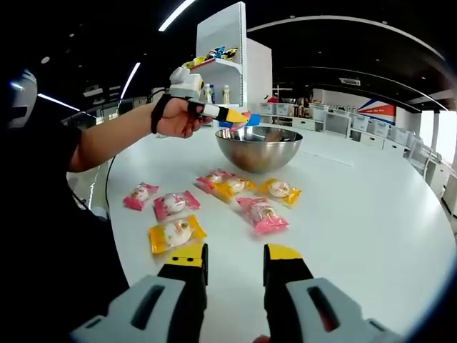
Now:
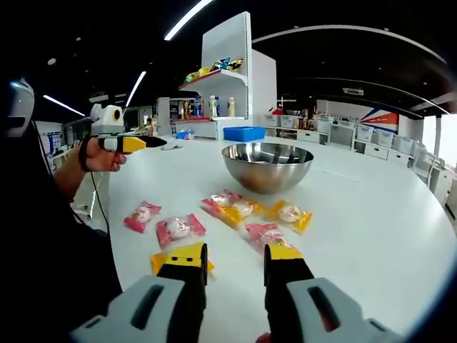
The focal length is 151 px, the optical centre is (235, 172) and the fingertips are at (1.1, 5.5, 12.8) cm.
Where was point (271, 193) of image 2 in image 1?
[262, 172]
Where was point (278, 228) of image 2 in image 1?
[268, 201]
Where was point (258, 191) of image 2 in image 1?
[250, 169]
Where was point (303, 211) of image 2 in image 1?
[293, 188]
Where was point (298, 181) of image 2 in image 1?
[287, 160]
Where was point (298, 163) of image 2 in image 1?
[287, 142]
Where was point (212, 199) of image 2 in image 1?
[206, 177]
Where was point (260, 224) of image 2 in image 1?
[251, 198]
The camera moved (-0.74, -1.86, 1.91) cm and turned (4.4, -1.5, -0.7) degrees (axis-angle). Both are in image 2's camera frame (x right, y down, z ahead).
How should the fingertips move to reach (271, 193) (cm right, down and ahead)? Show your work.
Match in image 1: (262, 172)
Lens distortion: small
Corrected for the turn = (262, 172) rotated by (-4.4, 1.5, 0.7) degrees = (266, 184)
Parallax in y = 184 - 193 = -9 px, too small to triangulate
Depth by eye: about 28.9 cm
Right of the camera: about 7.2 cm
Down from the camera: about 4.2 cm
Offset = (right, down, depth) - fingertips = (7.2, 4.2, 28.9) - (1.1, 5.5, 12.8) = (6.1, -1.3, 16.1) cm
Between the fingers? no
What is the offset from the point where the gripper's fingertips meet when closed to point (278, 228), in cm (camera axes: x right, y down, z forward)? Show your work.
Match in image 1: (268, 201)
Lens distortion: too large to triangulate
Depth by eye: about 20.1 cm
Right of the camera: about 6.3 cm
Down from the camera: about 8.2 cm
Offset = (right, down, depth) - fingertips = (6.3, 8.2, 20.1) - (1.1, 5.5, 12.8) = (5.2, 2.7, 7.3) cm
Between the fingers? no
